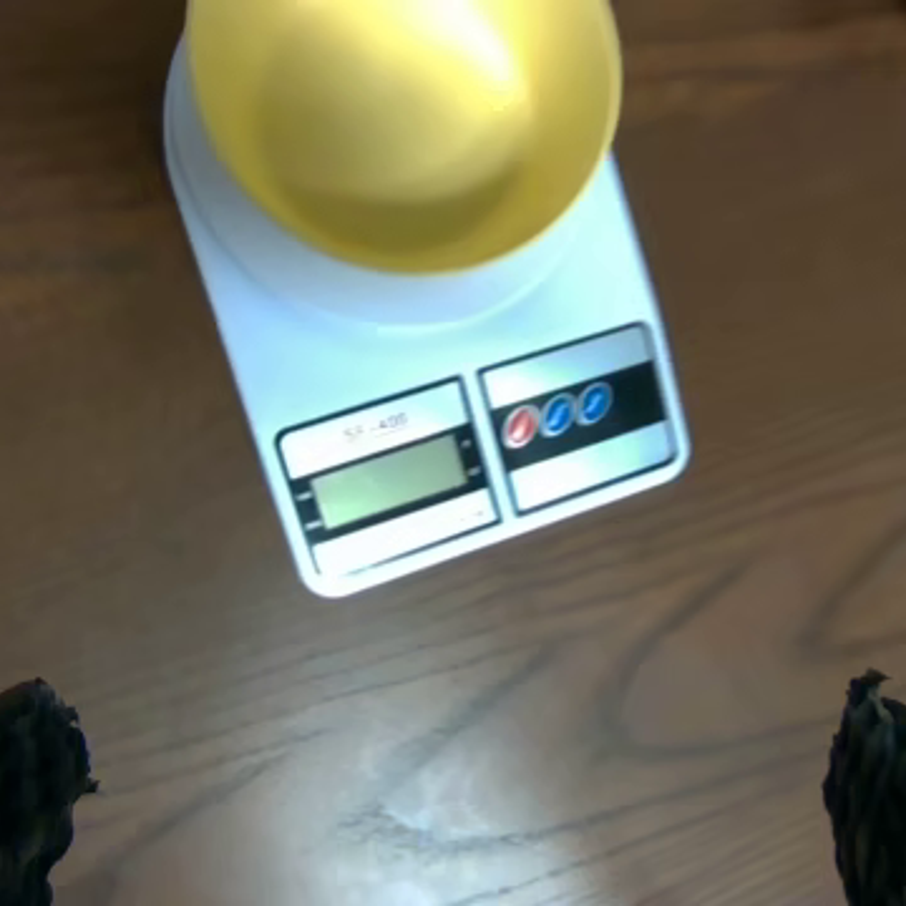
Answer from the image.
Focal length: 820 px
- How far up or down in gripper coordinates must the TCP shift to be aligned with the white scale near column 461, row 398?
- down: 4 centimeters
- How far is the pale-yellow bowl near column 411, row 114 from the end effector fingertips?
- 22 centimeters
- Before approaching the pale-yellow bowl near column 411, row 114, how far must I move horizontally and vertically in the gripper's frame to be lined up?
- left: 2 centimeters, up: 5 centimeters
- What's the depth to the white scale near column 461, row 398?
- 29 centimeters
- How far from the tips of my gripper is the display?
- 19 centimeters
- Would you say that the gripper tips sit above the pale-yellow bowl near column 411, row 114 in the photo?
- no
